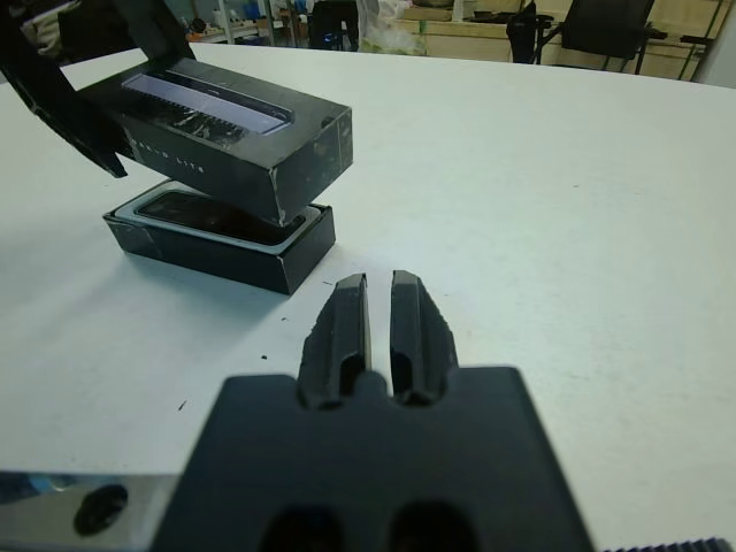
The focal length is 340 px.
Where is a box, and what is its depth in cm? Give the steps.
Pixel: (231, 255)
Edges: (104, 218), (326, 253)
Size in pixels = sqrt((326 - 104)**2 + (253 - 218)**2) = 225 px
True size ~ 11.2 cm
Distance = focal length * true size / size in pixels = 340 * 11.2 / 225 = 16.9 cm
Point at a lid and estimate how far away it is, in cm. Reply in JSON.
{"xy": [219, 121], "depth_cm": 13.7}
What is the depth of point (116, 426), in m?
0.11
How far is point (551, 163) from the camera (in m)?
0.26
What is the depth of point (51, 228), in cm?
20.4
